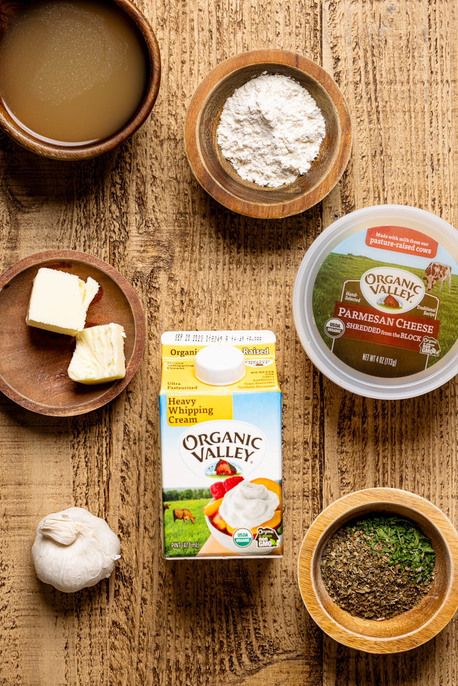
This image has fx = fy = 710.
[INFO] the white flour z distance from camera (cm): 43.6
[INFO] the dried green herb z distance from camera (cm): 43.9
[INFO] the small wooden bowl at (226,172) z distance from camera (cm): 45.1
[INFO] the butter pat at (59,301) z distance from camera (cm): 43.7
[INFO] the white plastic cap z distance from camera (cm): 41.2
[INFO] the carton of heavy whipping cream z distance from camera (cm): 41.5
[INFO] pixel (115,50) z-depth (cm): 42.6
